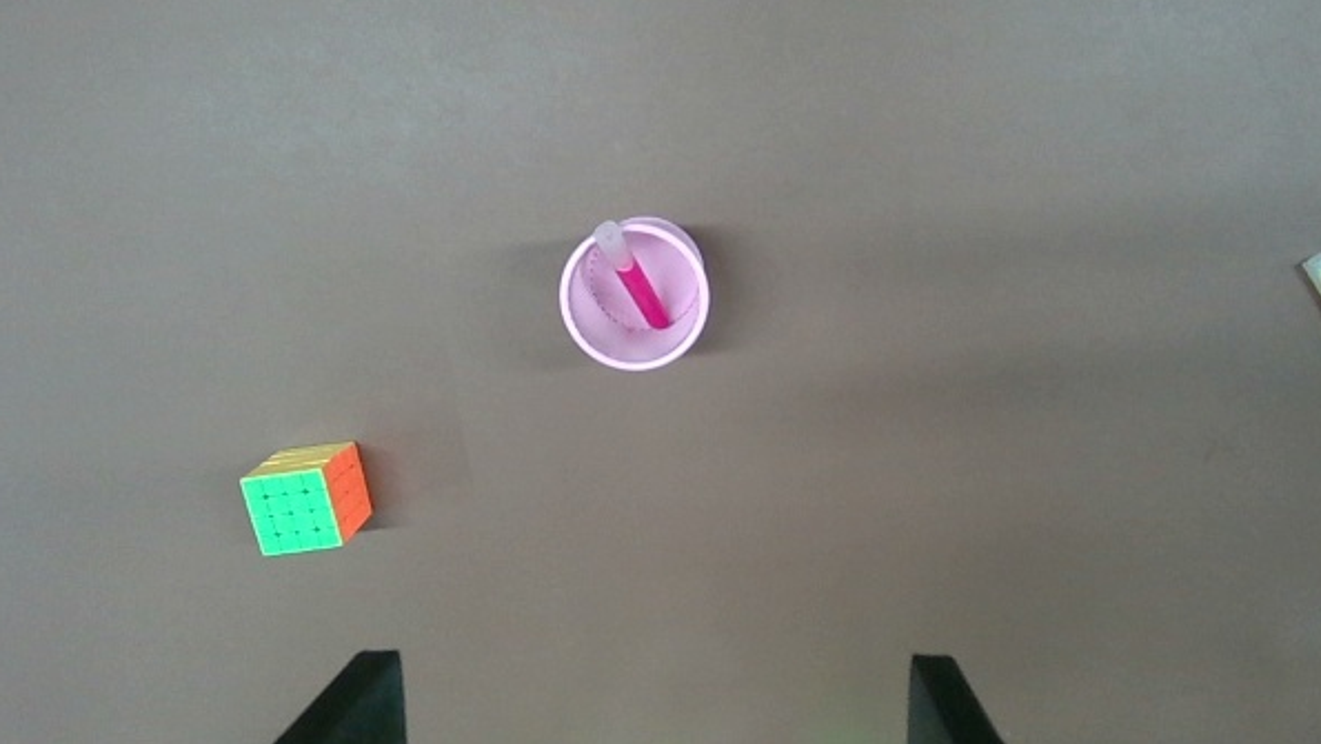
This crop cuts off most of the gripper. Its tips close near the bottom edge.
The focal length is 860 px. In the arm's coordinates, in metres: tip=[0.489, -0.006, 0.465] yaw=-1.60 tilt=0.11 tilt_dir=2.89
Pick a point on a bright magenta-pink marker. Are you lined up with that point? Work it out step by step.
Bright magenta-pink marker: pixel (611, 243)
Spot straight below the gripper: (711, 347)
Offset right in the picture ≈ -0.053 m
Offset up in the picture ≈ 0.078 m
Picture right, in the arm's axes = (cos(yaw), sin(yaw)) = (cos(-1.60), sin(-1.60)) = (-0.029, -1.000)
Picture up, in the arm's axes = (-sin(yaw), cos(yaw)) = (1.000, -0.029)
Move = offset right · picture right + offset up · picture up = -0.053 · (-0.029, -1.000) + 0.078 · (1.000, -0.029) = (0.080, 0.051) m
Goal = tip + move = (0.489, -0.006) + (0.080, 0.051) = (0.569, 0.045) m
Distance to move = √(0.080² + 0.051²) = 0.095 m
Lined up (within 0.02 m)? 0.095 ≥ 0.02, so no
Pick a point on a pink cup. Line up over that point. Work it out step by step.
Pink cup: pixel (602, 318)
Spot straight below the gripper: (711, 347)
Offset right in the picture ≈ -0.073 m
Offset up in the picture ≈ 0.025 m
Picture right, in the arm's axes = (cos(yaw), sin(yaw)) = (cos(-1.60), sin(-1.60)) = (-0.029, -1.000)
Picture up, in the arm's axes = (-sin(yaw), cos(yaw)) = (1.000, -0.029)
Move = offset right · picture right + offset up · picture up = -0.073 · (-0.029, -1.000) + 0.025 · (1.000, -0.029) = (0.027, 0.072) m
Goal = tip + move = (0.489, -0.006) + (0.027, 0.072) = (0.516, 0.066) m
Distance to move = √(0.027² + 0.072²) = 0.077 m
Lined up before moving (within 0.02 m)? 0.077 ≥ 0.02, so no
